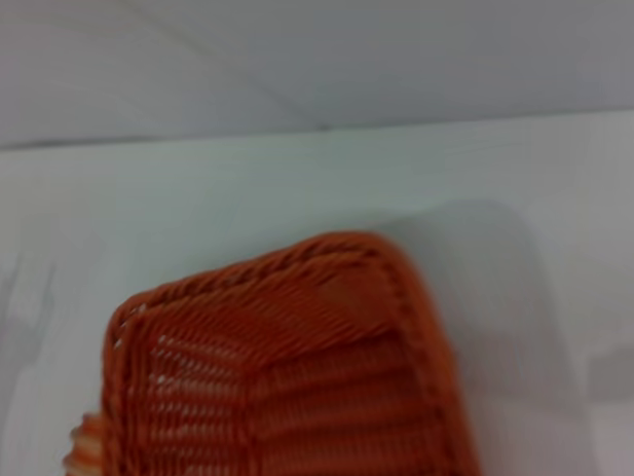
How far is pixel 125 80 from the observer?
0.421m

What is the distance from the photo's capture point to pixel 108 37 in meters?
0.368

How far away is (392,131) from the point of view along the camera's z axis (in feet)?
1.280

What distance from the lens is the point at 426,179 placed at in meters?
0.374

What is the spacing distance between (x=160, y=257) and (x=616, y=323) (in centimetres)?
31.6

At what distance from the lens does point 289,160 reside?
1.399 ft

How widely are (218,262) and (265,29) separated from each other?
17.7 cm

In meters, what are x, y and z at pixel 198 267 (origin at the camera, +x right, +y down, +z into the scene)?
(-0.085, 0.022, 0.451)

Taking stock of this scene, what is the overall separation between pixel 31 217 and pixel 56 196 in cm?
3.8

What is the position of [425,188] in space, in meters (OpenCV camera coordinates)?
(0.065, -0.030, 0.373)

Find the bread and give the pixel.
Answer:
[82, 455]

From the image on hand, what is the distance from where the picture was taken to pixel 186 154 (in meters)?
0.491

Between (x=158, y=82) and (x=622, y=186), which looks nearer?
(x=622, y=186)

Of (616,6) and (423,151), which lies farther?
(423,151)

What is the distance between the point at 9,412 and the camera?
55.0 cm

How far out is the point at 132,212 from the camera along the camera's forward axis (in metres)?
0.513

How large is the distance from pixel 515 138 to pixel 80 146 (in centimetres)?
40.1

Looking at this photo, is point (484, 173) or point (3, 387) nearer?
point (484, 173)
